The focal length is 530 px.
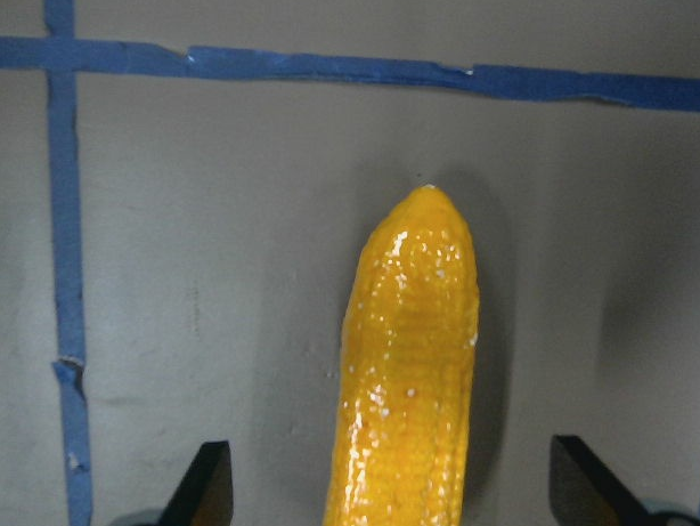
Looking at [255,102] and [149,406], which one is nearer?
[255,102]

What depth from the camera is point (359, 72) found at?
16.2cm

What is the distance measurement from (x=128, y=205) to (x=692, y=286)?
0.188 metres

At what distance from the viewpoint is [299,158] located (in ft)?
0.554

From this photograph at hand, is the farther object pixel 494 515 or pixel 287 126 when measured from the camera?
pixel 494 515

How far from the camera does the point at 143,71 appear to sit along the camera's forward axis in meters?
0.165

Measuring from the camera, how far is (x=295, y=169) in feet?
0.556

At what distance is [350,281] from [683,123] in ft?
0.378

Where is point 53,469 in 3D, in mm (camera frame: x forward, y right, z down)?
(199, -112, 78)

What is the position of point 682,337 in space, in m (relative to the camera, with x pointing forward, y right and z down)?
(0.177, 0.112, 0.025)

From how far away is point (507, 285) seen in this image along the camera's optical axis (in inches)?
6.88

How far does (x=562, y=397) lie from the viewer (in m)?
0.183

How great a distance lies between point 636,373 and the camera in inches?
7.09

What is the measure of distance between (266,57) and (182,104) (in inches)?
1.19

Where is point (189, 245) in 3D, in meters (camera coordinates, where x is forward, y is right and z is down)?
(0.177, -0.054, -0.006)

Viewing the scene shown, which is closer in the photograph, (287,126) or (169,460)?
(287,126)

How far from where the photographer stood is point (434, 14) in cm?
15.8

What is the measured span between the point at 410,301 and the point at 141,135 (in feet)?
0.332

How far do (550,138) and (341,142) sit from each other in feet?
0.214

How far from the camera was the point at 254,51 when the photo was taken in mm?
162
